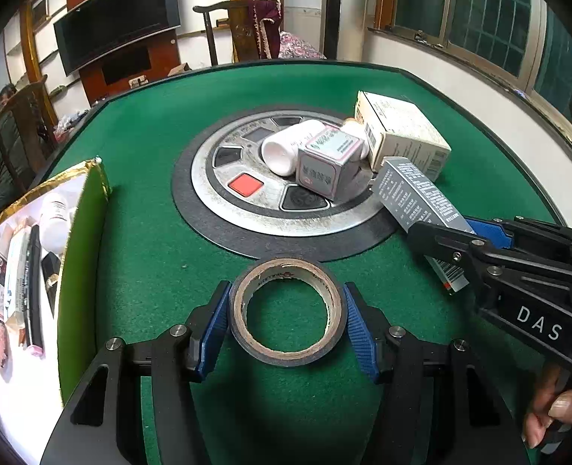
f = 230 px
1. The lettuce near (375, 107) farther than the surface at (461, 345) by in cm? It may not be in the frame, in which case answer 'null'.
null
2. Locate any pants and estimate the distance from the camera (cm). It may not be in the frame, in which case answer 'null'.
null
3. Give me the direct distance from the white bottle near (285, 148) to the surface at (222, 39). (in cm)
It may not be in the frame, in which case answer 'null'.
Best guess: 213.0 cm.
4. I want to know how far the round metal panel near (229, 208) is from the camera. (in cm)
It may not be in the frame, in which case answer 'null'.
Somewhere near 16.6 cm.
